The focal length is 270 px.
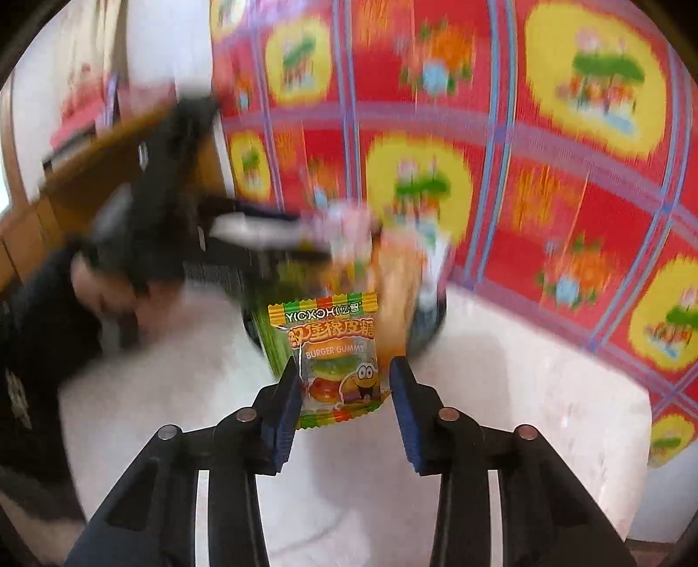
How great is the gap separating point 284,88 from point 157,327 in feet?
1.029

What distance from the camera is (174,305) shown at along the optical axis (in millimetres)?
246

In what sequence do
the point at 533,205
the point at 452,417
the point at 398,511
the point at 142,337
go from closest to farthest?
the point at 452,417
the point at 398,511
the point at 533,205
the point at 142,337

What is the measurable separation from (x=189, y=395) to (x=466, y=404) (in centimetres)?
20.3

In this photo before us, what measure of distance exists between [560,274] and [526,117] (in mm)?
133

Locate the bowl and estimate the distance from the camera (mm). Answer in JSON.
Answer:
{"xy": [431, 326], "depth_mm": 215}

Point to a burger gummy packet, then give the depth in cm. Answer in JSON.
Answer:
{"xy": [334, 359], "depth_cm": 12.0}

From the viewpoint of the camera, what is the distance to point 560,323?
0.652 ft

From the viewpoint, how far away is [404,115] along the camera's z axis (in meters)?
0.207

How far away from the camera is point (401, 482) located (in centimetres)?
12.2

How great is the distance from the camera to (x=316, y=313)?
12.1cm

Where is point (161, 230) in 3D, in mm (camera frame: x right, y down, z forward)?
(-108, -32, 127)

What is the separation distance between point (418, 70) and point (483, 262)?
18.6cm

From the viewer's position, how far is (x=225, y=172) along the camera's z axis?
468 mm

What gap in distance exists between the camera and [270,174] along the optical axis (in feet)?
1.244

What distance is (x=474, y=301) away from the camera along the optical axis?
0.788ft

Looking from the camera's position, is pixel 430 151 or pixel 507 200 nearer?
pixel 507 200

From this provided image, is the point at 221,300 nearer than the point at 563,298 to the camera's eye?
No

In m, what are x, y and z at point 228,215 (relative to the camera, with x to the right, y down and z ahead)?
(-0.107, -0.061, 0.217)
